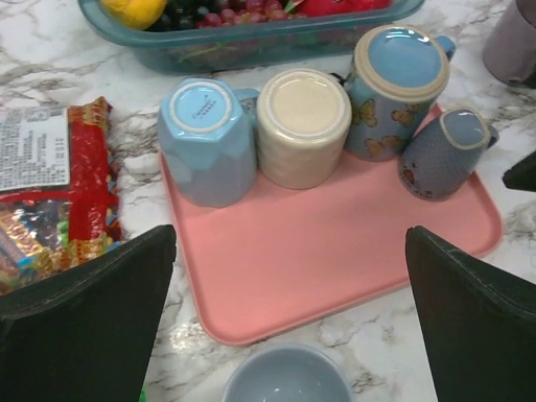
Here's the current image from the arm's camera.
To reach the blue butterfly mug at (398, 86), the upright mug at (286, 394) would have to move horizontally in the image, toward the right.
the on-screen vertical direction for getting the blue butterfly mug at (398, 86) to the upright mug at (286, 394) is down
